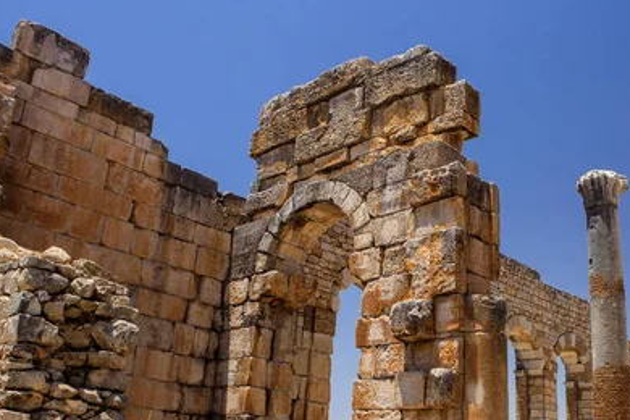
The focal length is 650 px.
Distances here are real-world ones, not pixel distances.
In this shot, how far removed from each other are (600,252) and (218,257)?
7522mm

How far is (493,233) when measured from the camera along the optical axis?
283 inches

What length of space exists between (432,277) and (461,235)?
535 millimetres

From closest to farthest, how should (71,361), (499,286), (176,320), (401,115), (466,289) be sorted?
(71,361) < (466,289) < (401,115) < (176,320) < (499,286)

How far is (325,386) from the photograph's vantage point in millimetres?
11350

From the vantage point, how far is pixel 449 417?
246 inches

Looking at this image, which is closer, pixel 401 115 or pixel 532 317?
pixel 401 115

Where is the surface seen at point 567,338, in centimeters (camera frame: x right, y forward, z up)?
(702, 1750, -357)

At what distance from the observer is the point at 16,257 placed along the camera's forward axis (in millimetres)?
5243

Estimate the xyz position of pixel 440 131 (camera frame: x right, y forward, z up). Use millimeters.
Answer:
(1458, 7518, 910)

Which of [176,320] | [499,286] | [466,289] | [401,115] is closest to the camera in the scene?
[466,289]

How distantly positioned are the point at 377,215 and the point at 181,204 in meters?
3.62

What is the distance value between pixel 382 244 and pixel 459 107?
5.93 ft

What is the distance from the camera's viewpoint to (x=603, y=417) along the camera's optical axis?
11864 millimetres

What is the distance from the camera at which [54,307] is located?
5.07m

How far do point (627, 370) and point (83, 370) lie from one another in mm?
10305

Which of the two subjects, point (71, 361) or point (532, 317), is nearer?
point (71, 361)

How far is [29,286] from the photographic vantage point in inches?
196

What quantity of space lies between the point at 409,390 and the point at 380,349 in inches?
26.4

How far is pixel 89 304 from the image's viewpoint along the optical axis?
531cm

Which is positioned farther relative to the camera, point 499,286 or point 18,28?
point 499,286

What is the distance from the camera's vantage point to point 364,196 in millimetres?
7932

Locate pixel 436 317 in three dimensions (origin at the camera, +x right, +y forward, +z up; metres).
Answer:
(1.26, 6.65, -1.11)
